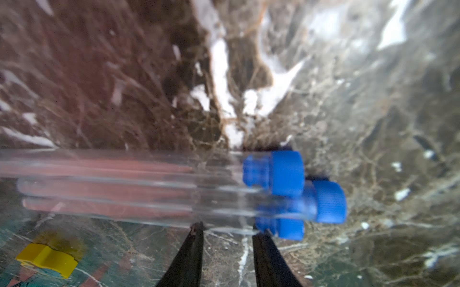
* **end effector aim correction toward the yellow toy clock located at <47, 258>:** left: 7.6 inches, down: 3.9 inches
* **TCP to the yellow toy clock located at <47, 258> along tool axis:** 1.5 inches
